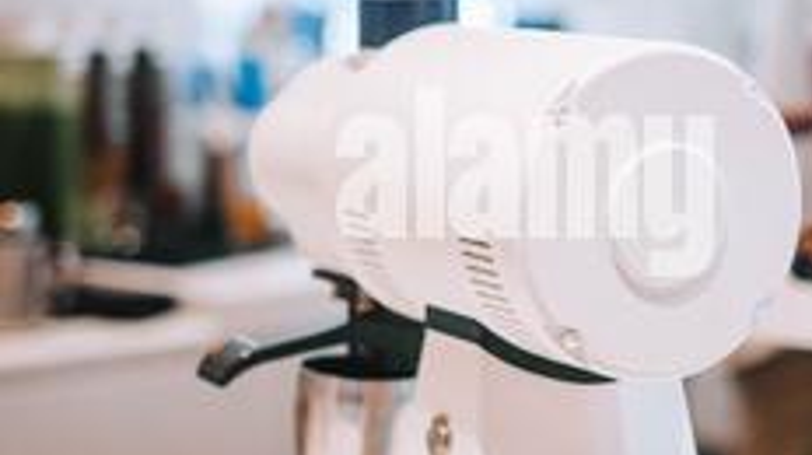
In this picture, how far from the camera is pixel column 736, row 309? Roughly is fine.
6 feet.

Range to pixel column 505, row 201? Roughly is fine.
6 feet.

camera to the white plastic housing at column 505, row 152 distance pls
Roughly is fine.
6 feet.

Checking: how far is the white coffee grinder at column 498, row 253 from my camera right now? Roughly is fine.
6 feet.

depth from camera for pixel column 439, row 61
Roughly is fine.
7 feet.

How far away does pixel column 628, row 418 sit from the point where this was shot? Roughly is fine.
6 feet.

